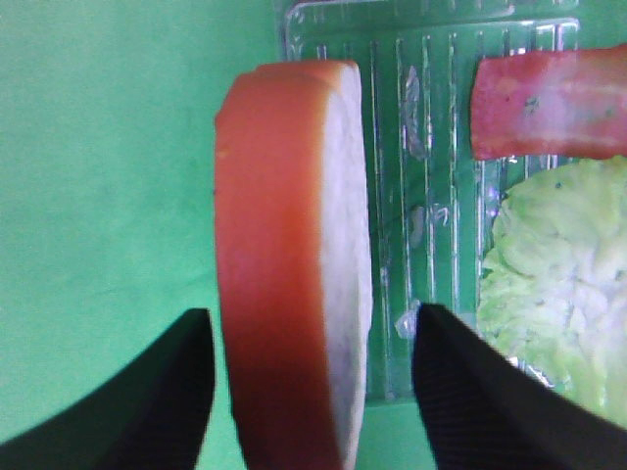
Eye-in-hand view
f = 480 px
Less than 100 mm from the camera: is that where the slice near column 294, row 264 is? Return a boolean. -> true
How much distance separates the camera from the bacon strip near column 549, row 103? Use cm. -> approximately 20.9 cm
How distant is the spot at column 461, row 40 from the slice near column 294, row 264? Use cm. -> approximately 16.3 cm
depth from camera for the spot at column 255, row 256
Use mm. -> approximately 78 mm
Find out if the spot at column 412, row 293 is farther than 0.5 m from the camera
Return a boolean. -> false
